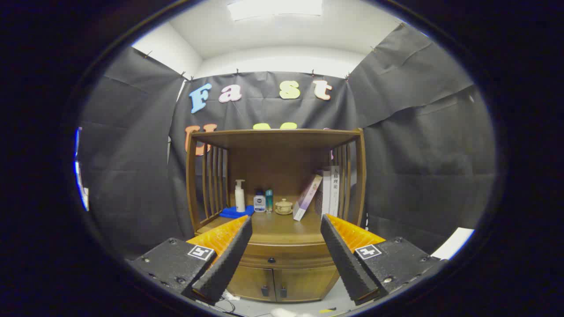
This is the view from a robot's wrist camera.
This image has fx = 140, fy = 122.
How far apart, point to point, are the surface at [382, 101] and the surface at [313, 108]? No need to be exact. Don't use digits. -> Sixty-three centimetres
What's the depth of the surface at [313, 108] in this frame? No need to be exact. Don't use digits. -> One hundred twenty centimetres
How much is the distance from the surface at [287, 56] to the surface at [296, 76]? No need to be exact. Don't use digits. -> Fifty-one centimetres
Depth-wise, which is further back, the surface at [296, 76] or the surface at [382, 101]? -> The surface at [296, 76]
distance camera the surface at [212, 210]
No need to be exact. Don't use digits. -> Fifty centimetres
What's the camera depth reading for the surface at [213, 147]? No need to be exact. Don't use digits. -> Fifty-six centimetres
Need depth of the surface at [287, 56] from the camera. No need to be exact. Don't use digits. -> One hundred thirty-two centimetres
